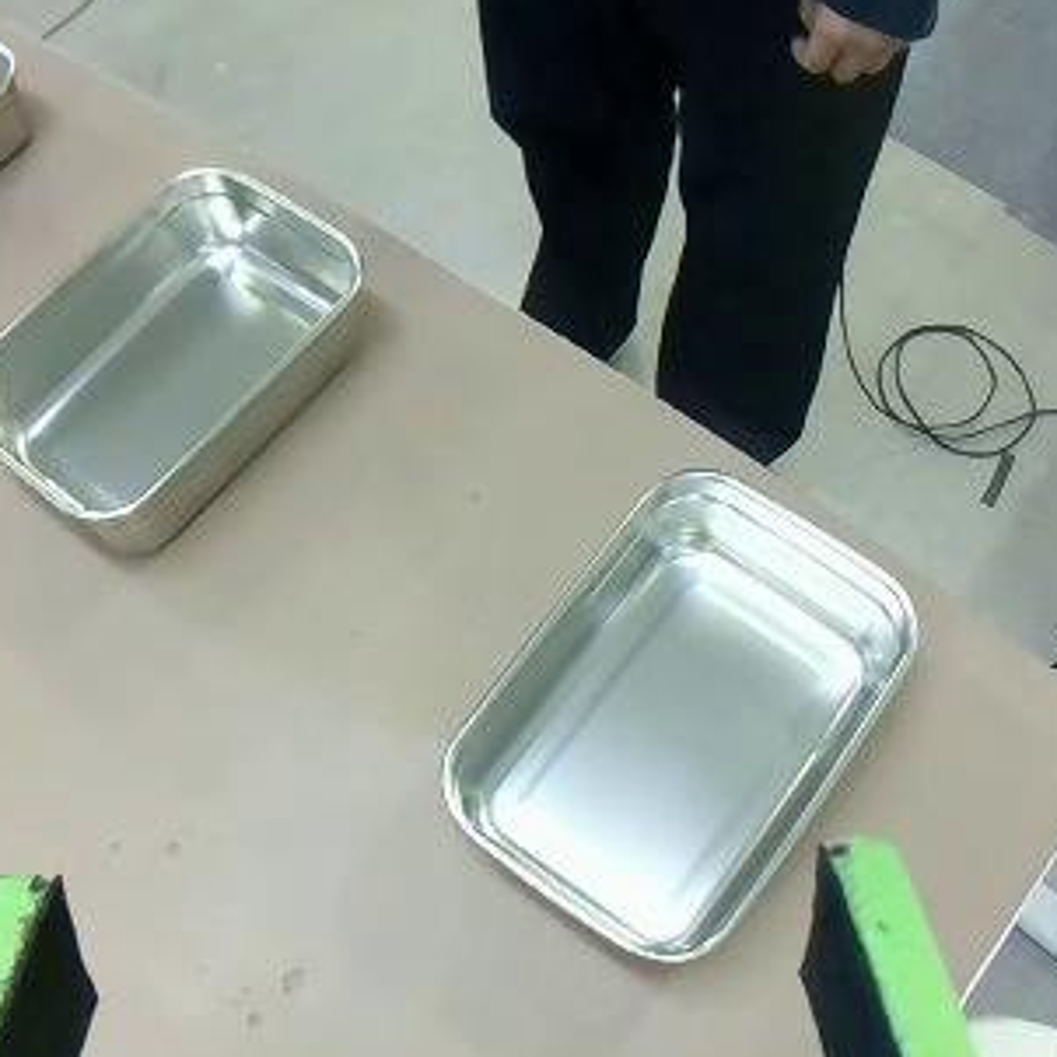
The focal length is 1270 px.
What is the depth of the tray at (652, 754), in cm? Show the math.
Actual size ≈ 13.7 cm
Edge pixels: (552, 616), (815, 808)
Apparent size = √((815 - 552)² + (808 - 616)²) = 326 px
Distance from the camera = focal length · actual size / apparent size = 1270 · 13.7 / 326 = 53.4 cm
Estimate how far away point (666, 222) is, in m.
1.735
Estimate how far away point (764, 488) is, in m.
0.557
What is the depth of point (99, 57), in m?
2.019
